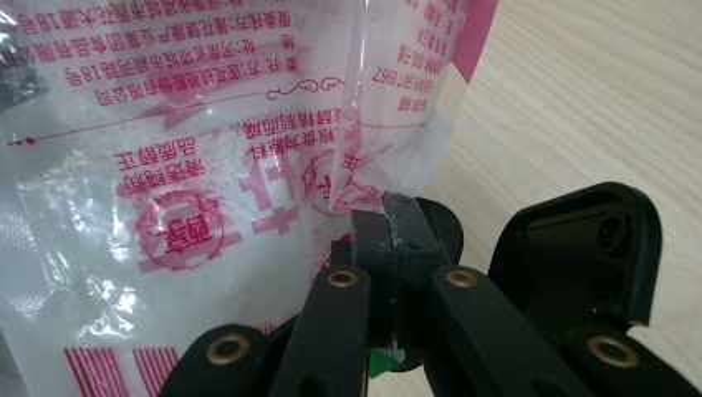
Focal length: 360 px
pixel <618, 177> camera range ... 9 in.
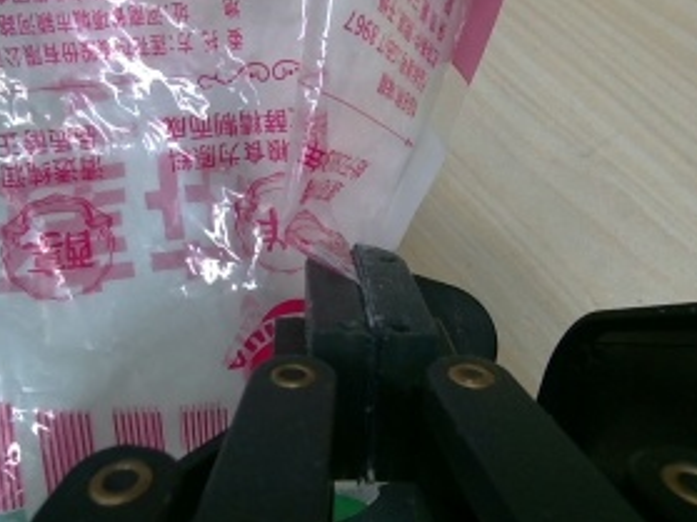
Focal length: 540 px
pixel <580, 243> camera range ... 9 in.
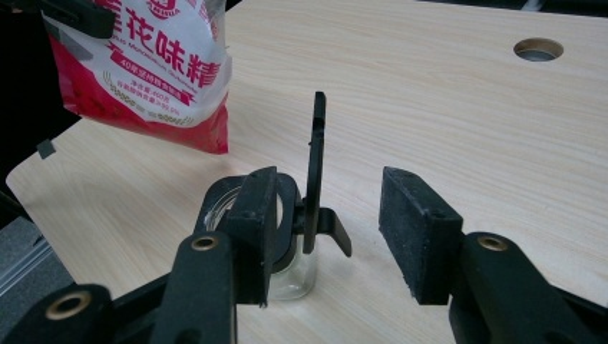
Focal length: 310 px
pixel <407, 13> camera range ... 19 in.
